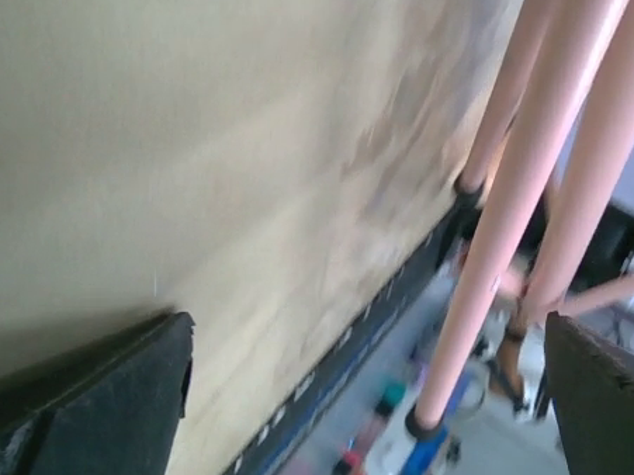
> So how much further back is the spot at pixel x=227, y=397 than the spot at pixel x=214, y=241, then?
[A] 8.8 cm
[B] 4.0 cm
A
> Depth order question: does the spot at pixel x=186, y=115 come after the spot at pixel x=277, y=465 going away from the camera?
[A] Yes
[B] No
B
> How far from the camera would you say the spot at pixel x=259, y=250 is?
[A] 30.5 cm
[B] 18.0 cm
B
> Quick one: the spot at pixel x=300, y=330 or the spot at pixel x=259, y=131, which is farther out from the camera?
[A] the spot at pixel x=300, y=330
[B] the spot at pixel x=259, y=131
A
